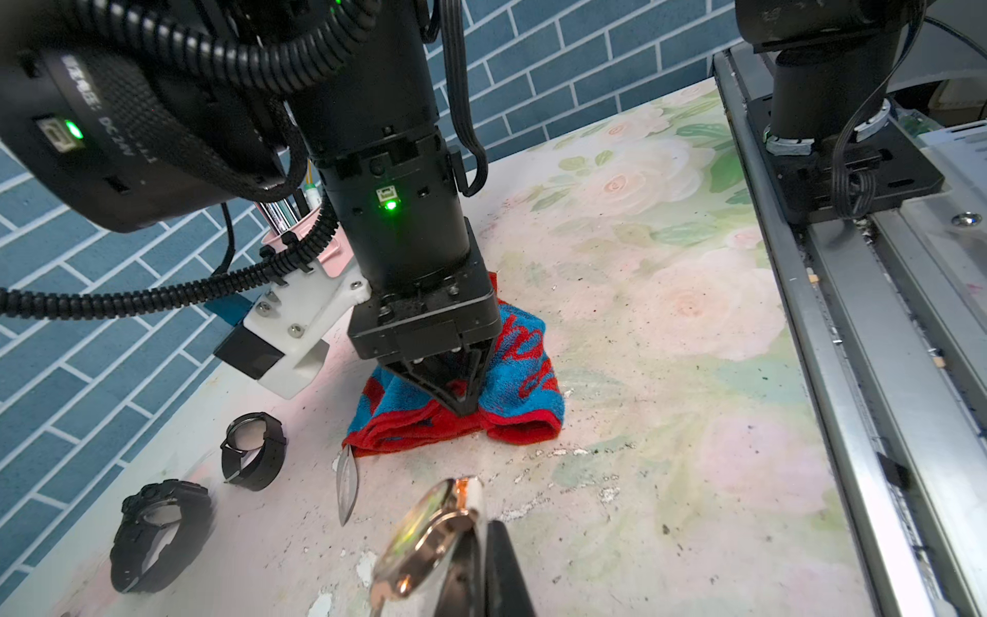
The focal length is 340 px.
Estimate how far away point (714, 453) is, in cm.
16.7
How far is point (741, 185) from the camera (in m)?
0.29
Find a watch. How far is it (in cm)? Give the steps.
Location: (172, 502)
Opposite edges: (118, 528), (200, 548)
Size in the image = sqrt((200 - 118)**2 + (548 - 528)**2) = 84 px
Real size ~ 6.8 cm
Distance from the camera = focal length * real size / size in the image = 340 * 6.8 / 84 = 27.5 cm
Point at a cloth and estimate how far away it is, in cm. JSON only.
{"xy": [402, 420], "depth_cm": 22.1}
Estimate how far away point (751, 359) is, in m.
0.19
